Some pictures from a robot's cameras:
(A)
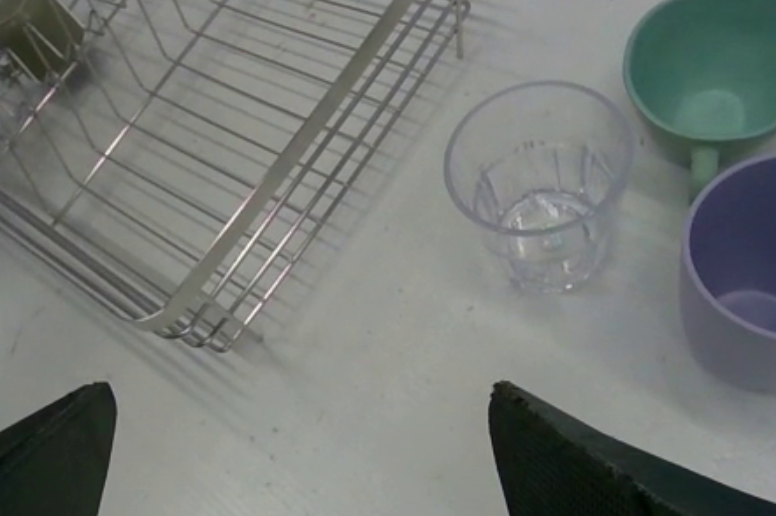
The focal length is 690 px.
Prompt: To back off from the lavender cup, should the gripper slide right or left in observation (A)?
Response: Left

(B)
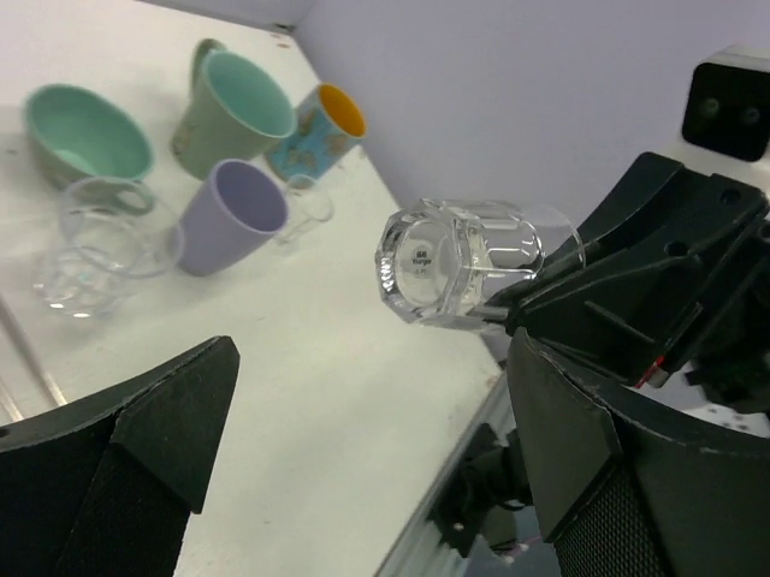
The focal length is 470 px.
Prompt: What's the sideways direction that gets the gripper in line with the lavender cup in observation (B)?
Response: Left

